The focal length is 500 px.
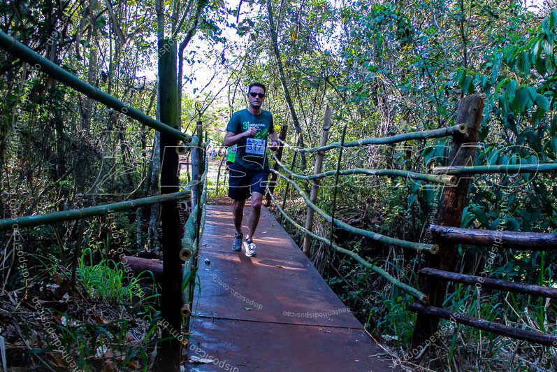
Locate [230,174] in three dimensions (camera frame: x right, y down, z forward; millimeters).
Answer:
(-397, -95, 4195)

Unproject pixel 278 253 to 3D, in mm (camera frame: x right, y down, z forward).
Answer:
(3, 574, 4264)

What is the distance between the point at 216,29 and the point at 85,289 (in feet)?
10.6

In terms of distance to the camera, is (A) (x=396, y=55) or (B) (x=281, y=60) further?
(B) (x=281, y=60)

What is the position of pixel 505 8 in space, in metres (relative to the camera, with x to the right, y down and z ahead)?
(2.49, -1.94, 5.36)

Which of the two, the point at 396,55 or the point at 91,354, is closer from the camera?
the point at 91,354

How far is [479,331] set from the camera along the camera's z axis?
2147 mm

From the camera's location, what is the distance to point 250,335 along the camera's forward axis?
241cm

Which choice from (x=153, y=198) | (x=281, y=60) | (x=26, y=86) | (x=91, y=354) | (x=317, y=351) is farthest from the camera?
(x=281, y=60)

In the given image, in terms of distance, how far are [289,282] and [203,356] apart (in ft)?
4.35

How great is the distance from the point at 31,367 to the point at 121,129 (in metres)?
3.25

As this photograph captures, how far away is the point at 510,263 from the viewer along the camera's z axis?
10.1 feet

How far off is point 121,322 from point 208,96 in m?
9.45

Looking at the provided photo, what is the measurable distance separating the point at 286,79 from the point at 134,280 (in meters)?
6.10

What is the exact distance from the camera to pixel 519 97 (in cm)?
252

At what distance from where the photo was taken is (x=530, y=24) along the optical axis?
6002 mm

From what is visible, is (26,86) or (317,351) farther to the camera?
(26,86)

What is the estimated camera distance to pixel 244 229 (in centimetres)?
515

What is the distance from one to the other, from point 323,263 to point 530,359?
243 centimetres

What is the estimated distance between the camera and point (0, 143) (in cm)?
222

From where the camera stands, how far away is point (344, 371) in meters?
2.07

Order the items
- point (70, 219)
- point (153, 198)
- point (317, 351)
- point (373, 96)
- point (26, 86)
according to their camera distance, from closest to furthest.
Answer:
point (70, 219) < point (153, 198) < point (317, 351) < point (26, 86) < point (373, 96)

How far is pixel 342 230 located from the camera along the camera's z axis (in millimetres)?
5149
